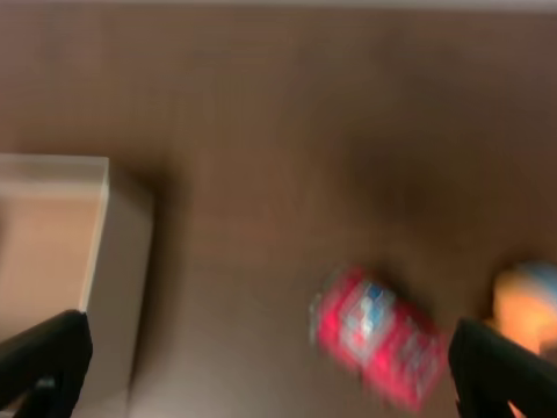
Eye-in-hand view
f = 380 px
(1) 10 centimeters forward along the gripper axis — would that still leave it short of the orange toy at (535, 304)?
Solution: yes
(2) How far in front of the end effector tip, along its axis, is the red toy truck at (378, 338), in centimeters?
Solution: about 14.3 centimeters
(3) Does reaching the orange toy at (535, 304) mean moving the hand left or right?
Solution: right
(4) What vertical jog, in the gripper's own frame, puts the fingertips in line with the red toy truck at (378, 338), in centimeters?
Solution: down by 13.4 centimeters
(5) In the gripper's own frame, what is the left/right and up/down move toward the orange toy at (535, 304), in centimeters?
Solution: right by 20.7 centimeters and down by 11.6 centimeters
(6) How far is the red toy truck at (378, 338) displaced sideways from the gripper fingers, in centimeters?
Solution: right by 8.4 centimeters
